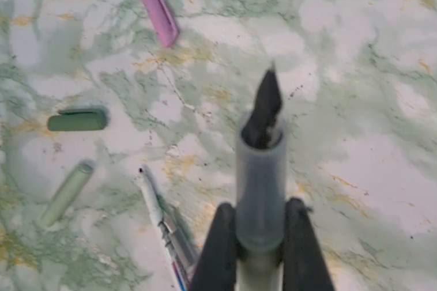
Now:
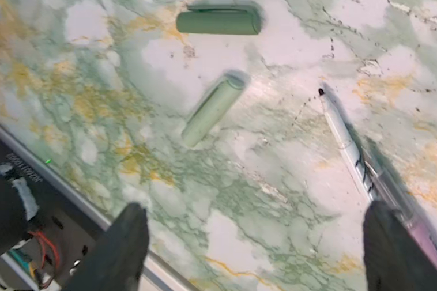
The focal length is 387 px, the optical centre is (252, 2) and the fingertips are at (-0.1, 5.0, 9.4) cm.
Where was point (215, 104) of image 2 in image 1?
[68, 188]
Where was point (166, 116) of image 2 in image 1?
[35, 203]
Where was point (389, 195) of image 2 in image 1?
[179, 248]
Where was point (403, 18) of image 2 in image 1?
[191, 114]
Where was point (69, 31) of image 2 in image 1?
out of view
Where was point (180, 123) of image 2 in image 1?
[44, 208]
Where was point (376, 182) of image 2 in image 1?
[171, 238]
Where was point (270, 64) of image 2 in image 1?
[111, 153]
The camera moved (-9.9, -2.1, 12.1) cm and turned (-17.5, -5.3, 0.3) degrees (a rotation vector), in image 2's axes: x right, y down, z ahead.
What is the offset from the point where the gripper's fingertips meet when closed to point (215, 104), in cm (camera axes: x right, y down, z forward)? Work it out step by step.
In image 1: (68, 188)
Lens distortion: small
With the camera's turn undone = (68, 188) rotated by (17.5, 5.3, -0.3) degrees = (125, 54)
Shift in x = 125 - 215 = -90 px
Pixels from centre = 125 - 252 = -127 px
Depth = (focal length * move right - pixels from centre * move ahead) / shift = (387 * (-9.9) - (-127) * 12.1) / (-90) = (-3831.3 - (-1536.7)) / (-90) = -2294.6 / (-90) = 25.5 cm
Right of the camera: about -2.4 cm
Down from the camera: about 6.3 cm
Offset = (right, down, depth) - fingertips = (-2.4, 6.3, 25.5) - (-0.1, 5.0, 9.4) = (-2.3, 1.3, 16.1) cm
Between the fingers? no
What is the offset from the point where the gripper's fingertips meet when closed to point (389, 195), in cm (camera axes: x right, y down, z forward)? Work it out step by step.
In image 1: (179, 248)
Lens distortion: small
With the camera's turn undone = (179, 248) rotated by (17.5, 5.3, -0.3) degrees = (223, 104)
Shift in x = 223 - 389 = -166 px
Pixels from centre = 223 - 252 = -29 px
Depth = (focal length * move right - pixels from centre * move ahead) / shift = (387 * (-9.9) - (-29) * 12.1) / (-166) = (-3831.3 - (-350.9)) / (-166) = -3480.4 / (-166) = 21.0 cm
Right of the camera: about 7.4 cm
Down from the camera: about 9.9 cm
Offset = (right, down, depth) - fingertips = (7.4, 9.9, 21.0) - (-0.1, 5.0, 9.4) = (7.5, 4.9, 11.6) cm
Between the fingers? no
